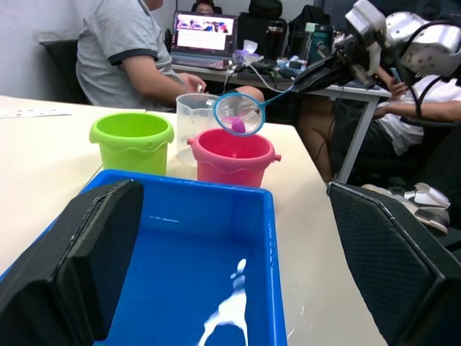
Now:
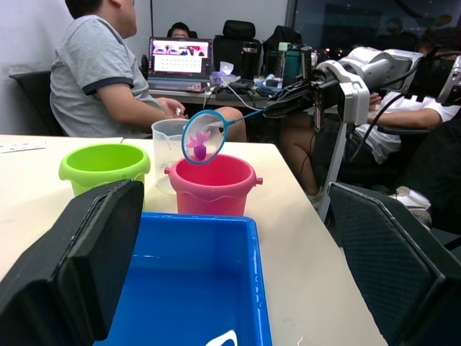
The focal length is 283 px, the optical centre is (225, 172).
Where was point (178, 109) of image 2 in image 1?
[200, 86]
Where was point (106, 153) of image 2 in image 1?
[132, 121]
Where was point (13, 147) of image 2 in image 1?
[42, 112]
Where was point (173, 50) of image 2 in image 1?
[197, 25]
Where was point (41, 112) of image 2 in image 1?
[67, 80]
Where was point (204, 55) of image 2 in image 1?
[229, 32]
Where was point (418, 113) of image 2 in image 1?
[445, 105]
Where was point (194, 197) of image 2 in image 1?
[214, 168]
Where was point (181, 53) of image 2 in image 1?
[205, 29]
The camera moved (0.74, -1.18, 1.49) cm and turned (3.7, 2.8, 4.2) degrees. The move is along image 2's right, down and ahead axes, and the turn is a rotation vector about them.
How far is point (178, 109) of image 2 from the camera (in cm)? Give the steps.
Same point in image 1: (200, 86)
Lens distortion: small
Without the rotation = (200, 86) rotated by (-3.7, -2.8, -4.2) degrees = (181, 108)
Disparity in x = 181 - 178 = 3 px, too small to triangulate
Depth by eye ≈ 116.3 cm
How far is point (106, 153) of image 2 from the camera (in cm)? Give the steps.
Same point in image 1: (132, 121)
Lens distortion: small
Without the rotation = (132, 121) rotated by (-3.7, -2.8, -4.2) degrees = (114, 146)
Disparity in x = 114 - 106 = 8 px, too small to triangulate
Depth by eye ≈ 45.1 cm
